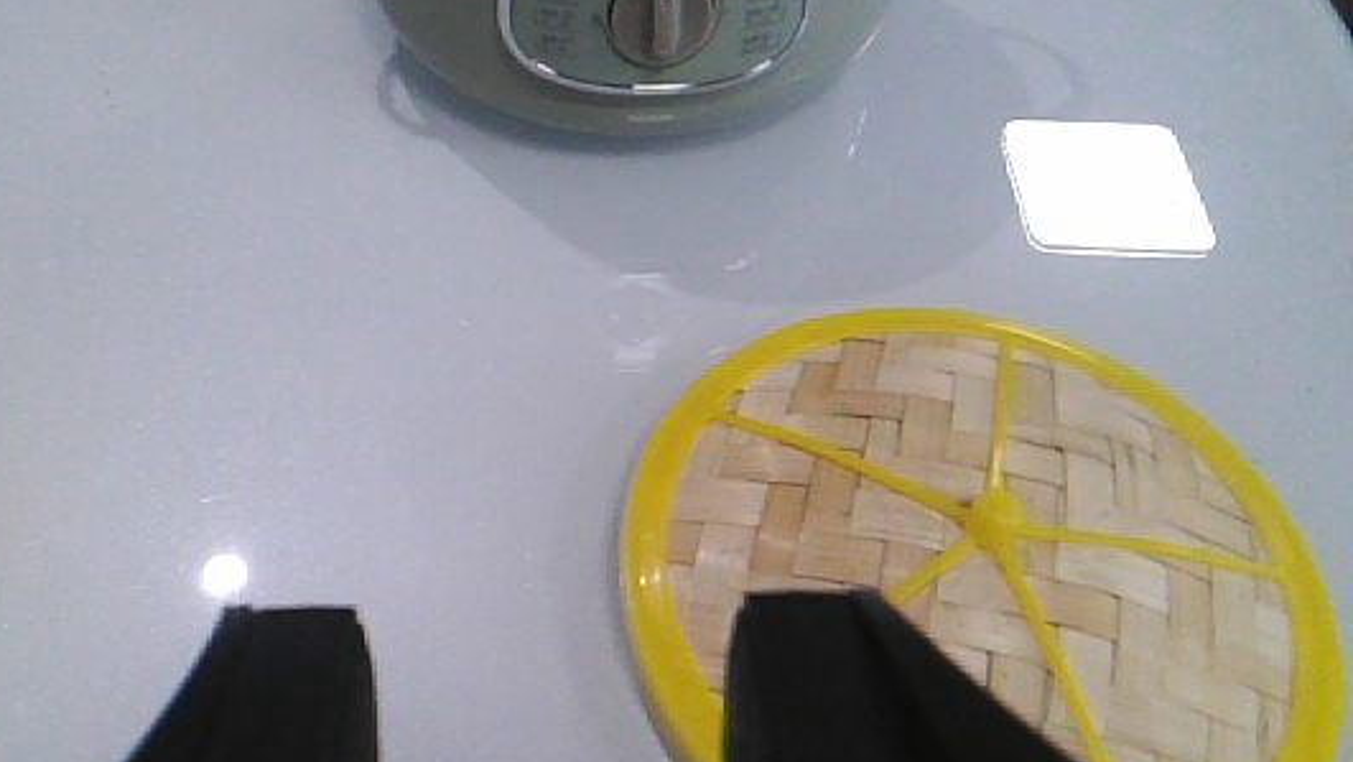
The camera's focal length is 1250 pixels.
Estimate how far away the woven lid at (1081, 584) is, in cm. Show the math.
Physical size ≈ 21.9 cm
Edge pixels: (624, 535), (1328, 612)
Apparent size = √((1328 − 624)² + (612 − 535)²) = 708 px
Distance = focal length × physical size ÷ apparent size = 1250 × 21.9 ÷ 708 = 38.7 cm
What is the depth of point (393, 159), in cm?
55.4
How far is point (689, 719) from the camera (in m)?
0.368
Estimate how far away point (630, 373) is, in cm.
47.7
